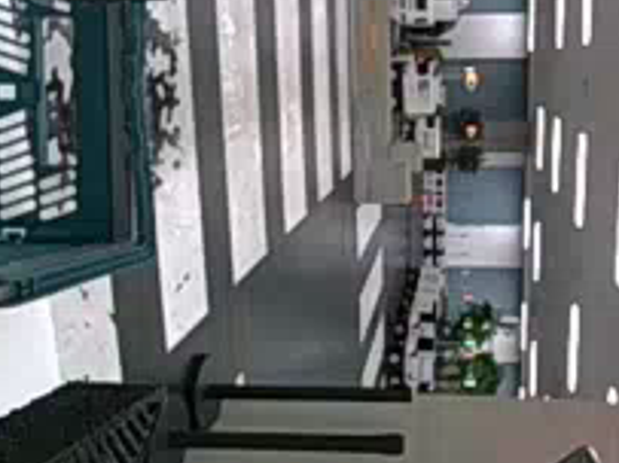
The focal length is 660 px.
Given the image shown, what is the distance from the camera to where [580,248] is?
803.4 cm

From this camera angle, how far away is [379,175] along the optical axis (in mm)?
6680

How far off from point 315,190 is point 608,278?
11.893ft

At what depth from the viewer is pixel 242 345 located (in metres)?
3.42

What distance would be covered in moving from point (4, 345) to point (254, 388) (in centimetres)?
238.2

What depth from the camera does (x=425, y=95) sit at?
893.0 cm

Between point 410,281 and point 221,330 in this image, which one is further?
point 410,281

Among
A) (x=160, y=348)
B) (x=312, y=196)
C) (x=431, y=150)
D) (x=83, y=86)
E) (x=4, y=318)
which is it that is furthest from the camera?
(x=431, y=150)

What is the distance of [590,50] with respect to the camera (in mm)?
7608

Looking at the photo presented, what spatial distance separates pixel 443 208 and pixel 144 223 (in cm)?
1311.9

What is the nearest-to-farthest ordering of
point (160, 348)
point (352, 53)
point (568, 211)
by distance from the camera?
point (160, 348) < point (352, 53) < point (568, 211)

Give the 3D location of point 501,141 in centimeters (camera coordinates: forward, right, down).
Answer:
(1262.8, 381.1, -177.8)

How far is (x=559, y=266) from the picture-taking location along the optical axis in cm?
946.5

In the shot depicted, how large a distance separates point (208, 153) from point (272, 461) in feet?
4.23

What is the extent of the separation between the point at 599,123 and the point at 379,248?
319.2cm

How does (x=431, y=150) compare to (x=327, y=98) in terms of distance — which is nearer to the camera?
(x=327, y=98)

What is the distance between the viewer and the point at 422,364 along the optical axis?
943.9 cm

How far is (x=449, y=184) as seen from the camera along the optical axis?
42.973 feet

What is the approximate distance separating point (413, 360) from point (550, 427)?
22.048ft

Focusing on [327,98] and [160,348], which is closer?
[160,348]

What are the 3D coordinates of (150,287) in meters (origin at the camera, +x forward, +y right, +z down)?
(2.466, -0.544, 0.196)

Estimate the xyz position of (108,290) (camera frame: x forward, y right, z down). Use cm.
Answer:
(218.3, -60.9, 18.1)

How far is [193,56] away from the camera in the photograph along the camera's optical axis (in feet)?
8.98
